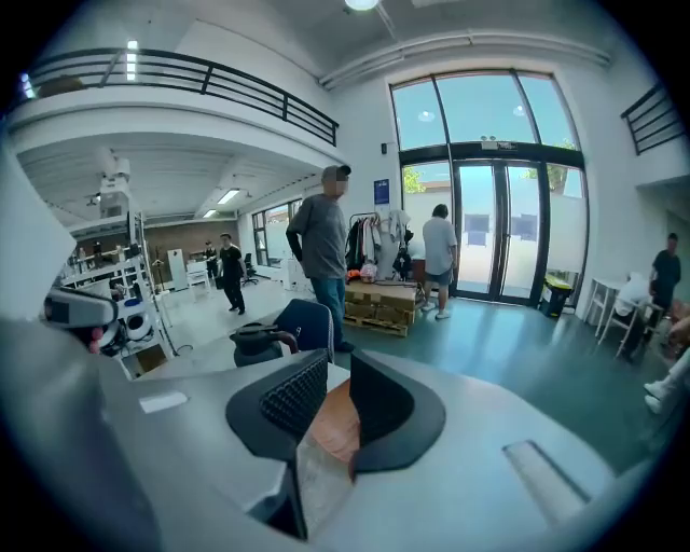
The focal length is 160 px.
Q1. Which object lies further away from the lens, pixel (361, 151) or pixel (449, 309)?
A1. Pixel (361, 151) is deeper.

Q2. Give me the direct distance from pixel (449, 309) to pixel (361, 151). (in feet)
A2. Roughly 11 feet in a straight line.

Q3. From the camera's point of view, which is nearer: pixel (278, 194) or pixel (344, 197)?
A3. I'd say pixel (344, 197).

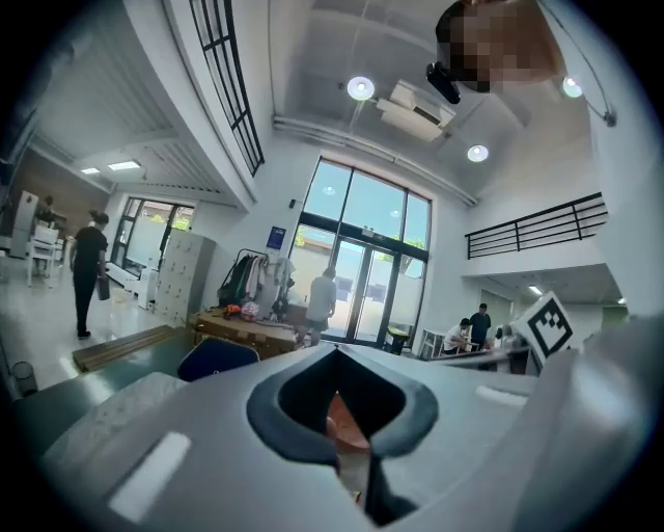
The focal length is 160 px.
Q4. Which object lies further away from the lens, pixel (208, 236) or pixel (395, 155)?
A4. Pixel (395, 155) is deeper.

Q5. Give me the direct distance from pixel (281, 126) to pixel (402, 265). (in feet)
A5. Roughly 15 feet in a straight line.

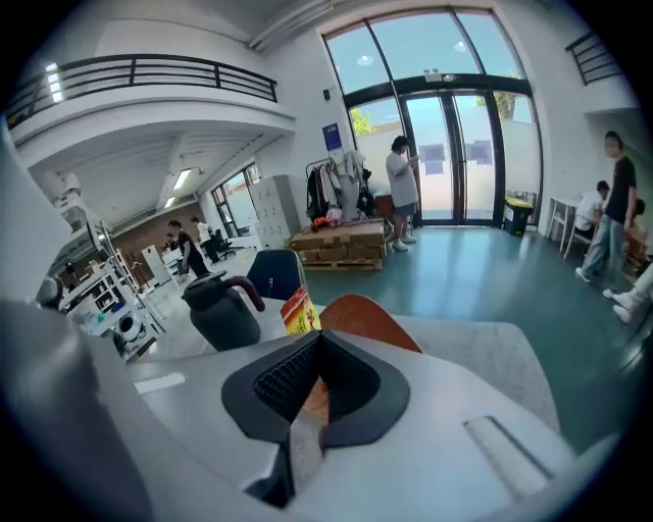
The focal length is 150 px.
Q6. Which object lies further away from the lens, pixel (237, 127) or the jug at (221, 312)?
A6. Pixel (237, 127) is deeper.

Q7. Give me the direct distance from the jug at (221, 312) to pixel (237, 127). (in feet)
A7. Roughly 9 feet in a straight line.

